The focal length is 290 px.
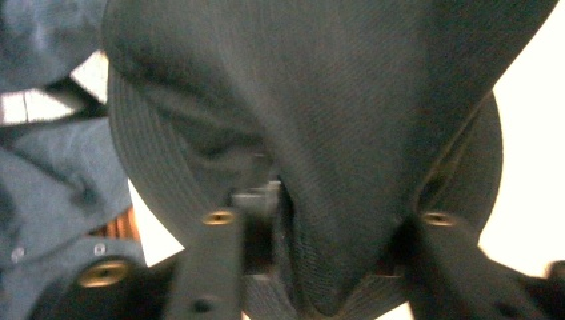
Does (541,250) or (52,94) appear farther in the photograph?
(52,94)

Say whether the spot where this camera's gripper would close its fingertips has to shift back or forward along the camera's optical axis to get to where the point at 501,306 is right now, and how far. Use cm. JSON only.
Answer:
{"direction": "back", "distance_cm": 6.3}

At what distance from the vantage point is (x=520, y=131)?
0.333 metres

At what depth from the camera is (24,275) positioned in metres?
0.346

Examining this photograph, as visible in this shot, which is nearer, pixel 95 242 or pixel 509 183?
pixel 509 183

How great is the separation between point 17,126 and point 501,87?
658 mm

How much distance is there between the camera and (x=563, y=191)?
32.0 cm

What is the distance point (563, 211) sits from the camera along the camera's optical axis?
31.7cm

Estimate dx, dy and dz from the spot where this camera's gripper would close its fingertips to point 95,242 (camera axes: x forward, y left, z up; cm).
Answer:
(25.7, 24.9, -9.9)

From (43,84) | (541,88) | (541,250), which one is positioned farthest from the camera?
(43,84)

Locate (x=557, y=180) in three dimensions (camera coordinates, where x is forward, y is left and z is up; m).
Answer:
(0.323, -0.309, -0.024)

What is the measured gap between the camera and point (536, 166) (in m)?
0.326

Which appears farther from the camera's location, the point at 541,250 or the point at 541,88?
the point at 541,88

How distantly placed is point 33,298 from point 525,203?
1.903 ft

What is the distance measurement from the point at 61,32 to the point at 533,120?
1.818 ft

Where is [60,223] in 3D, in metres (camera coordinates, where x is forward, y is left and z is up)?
(0.362, 0.279, -0.080)

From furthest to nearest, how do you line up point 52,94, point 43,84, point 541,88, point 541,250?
point 52,94
point 43,84
point 541,88
point 541,250

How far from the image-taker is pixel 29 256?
1.147 ft

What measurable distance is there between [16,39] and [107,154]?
6.39 inches

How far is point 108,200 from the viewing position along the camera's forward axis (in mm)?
399

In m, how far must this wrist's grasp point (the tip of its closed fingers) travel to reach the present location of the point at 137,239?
0.363

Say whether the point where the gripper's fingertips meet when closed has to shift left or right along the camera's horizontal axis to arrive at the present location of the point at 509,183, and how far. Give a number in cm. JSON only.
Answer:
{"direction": "right", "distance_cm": 24.9}

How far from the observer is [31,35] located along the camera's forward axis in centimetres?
32.9

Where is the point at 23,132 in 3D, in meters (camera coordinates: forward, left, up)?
(0.416, 0.374, 0.039)

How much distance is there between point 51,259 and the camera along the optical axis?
35.4 cm

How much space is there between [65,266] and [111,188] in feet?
0.351

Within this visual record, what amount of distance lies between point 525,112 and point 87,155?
0.569 metres
